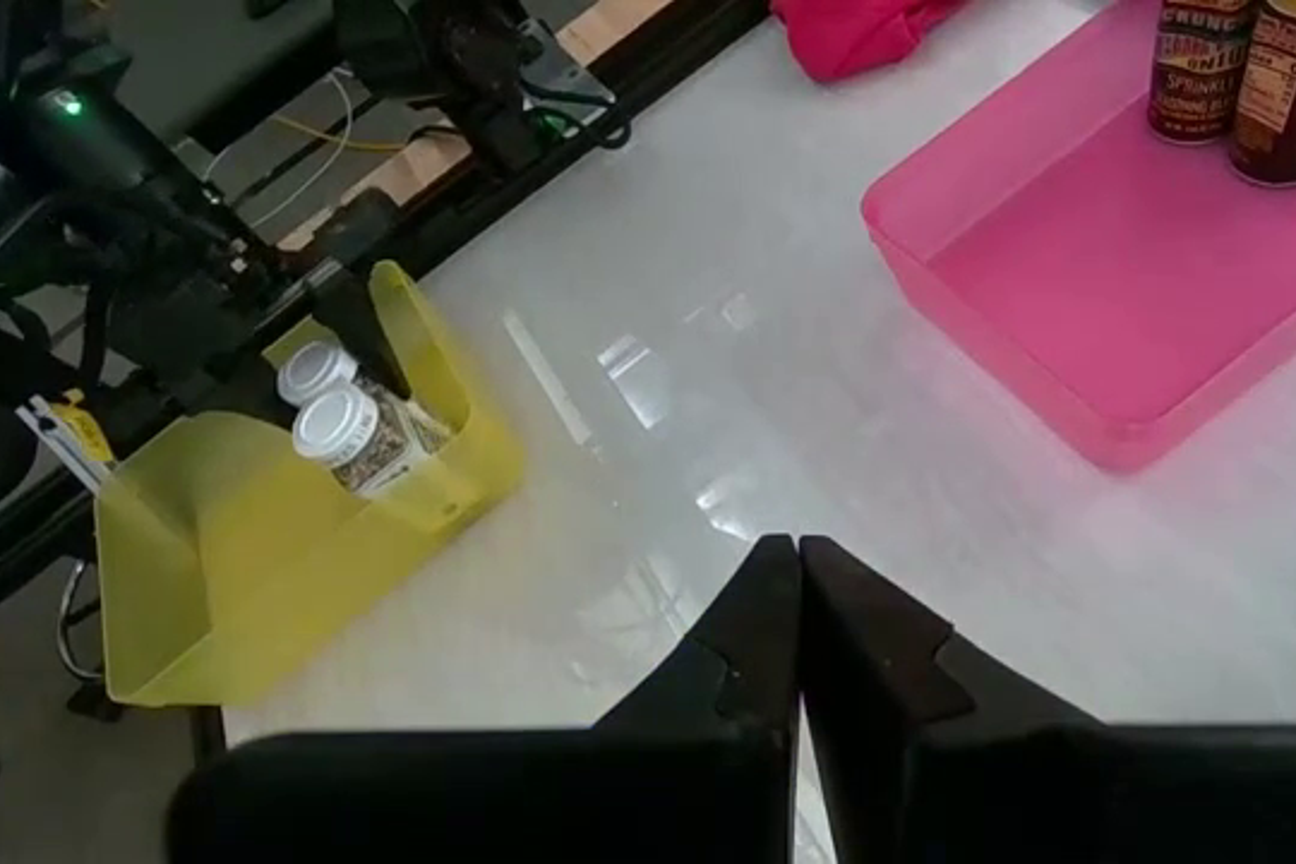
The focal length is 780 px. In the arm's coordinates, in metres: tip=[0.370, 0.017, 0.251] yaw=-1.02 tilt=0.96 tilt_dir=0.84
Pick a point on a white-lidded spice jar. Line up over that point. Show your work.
White-lidded spice jar: at (356, 435)
Spot straight below the gripper: (993, 791)
Error right in the picture ≈ -0.274 m
Error up in the picture ≈ 0.164 m
Picture right, in the arm's axes = (cos(yaw), sin(yaw)) = (cos(-1.02), sin(-1.02)) = (0.523, -0.852)
Picture up, in the arm's axes = (-sin(yaw), cos(yaw)) = (0.852, 0.523)
Move = error right · picture right + error up · picture up = -0.274 · (0.523, -0.852) + 0.164 · (0.852, 0.523) = (-0.004, 0.319) m
Goal = tip + move = (0.370, 0.017) + (-0.004, 0.319) = (0.366, 0.336) m
Length of the move = √((-0.004)² + 0.319²) = 0.319 m
Lined up to begin with (within 0.02 m)? 0.319 ≥ 0.02, so no
